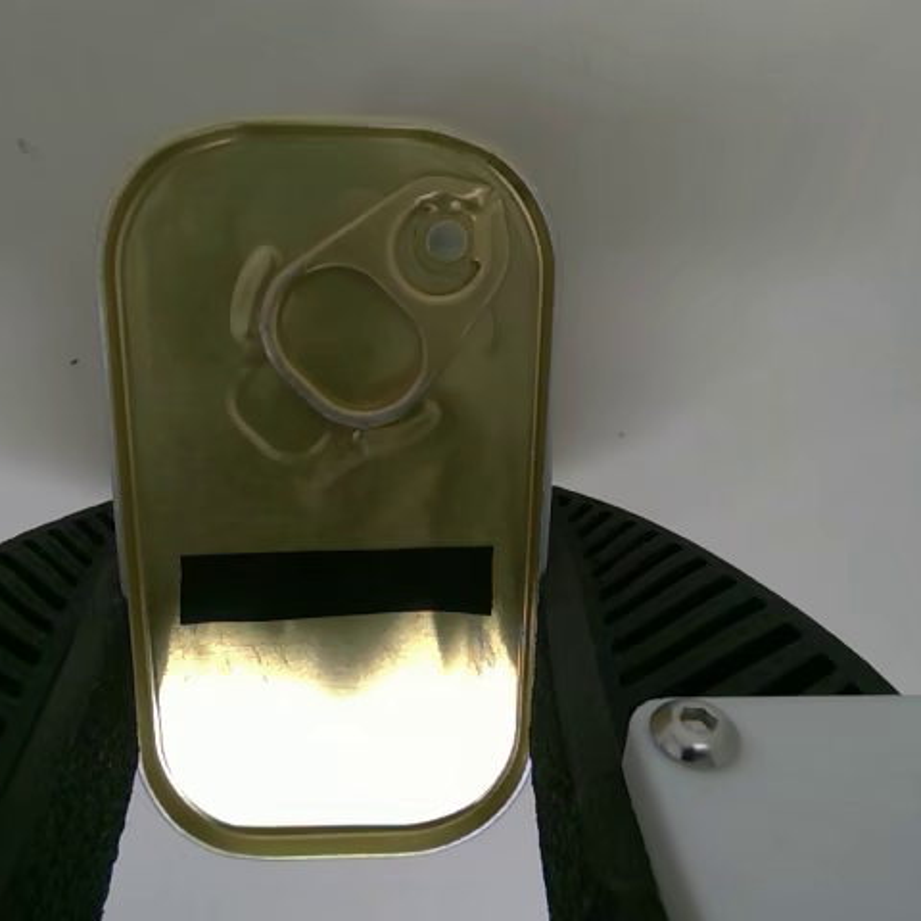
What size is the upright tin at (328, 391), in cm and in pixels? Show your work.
True size ≈ 9.6 cm
Edges: (328, 125), (328, 856)
Size in pixels = 856 - 125 = 731 px
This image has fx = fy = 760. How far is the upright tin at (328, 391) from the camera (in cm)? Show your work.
Depth = focal length * true size / size in pixels = 760 * 9.6 / 731 = 10.0 cm
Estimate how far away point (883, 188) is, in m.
0.142
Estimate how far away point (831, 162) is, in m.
0.140
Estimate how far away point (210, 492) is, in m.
0.095
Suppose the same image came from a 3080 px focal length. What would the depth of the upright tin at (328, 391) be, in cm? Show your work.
Depth = focal length * true size / size in pixels = 3080 * 9.6 / 731 = 40.4 cm
